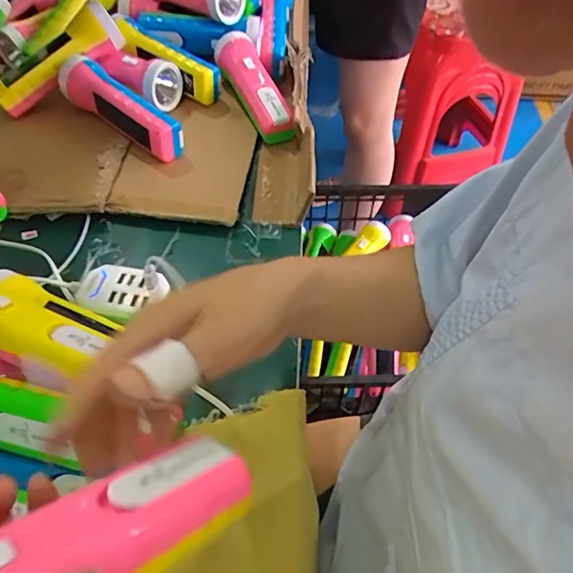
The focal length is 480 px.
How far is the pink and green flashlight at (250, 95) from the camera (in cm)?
58.6
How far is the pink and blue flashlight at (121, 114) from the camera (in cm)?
54.6
